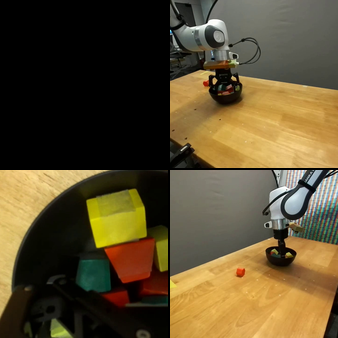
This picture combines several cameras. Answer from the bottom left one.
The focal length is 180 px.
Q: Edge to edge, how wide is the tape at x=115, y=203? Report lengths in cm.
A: 2.4 cm
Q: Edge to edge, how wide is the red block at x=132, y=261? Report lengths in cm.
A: 3.4 cm
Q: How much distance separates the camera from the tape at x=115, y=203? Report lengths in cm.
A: 13.0 cm
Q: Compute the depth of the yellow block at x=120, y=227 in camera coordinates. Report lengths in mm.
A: 131 mm
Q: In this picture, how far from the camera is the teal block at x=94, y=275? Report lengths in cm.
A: 16.0 cm
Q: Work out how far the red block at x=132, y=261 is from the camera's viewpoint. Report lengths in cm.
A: 14.7 cm
